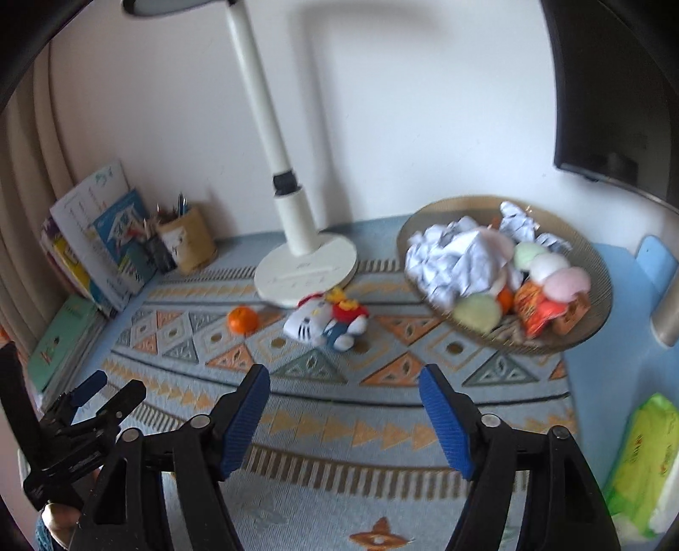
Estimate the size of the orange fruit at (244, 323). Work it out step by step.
Actual size ≈ 4.1 cm
Opposite edges: (236, 307), (250, 335)
Size in pixels = √((250 − 236)² + (335 − 307)²) = 31 px
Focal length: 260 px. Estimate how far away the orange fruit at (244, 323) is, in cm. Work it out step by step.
Distance from the camera = focal length × actual size / size in pixels = 260 × 4.1 / 31 = 34.4 cm
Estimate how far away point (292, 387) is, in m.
0.265
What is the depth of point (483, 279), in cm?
22.6
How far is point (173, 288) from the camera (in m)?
0.476
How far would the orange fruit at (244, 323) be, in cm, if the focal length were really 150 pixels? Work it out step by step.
Distance from the camera = focal length × actual size / size in pixels = 150 × 4.1 / 31 = 19.8 cm
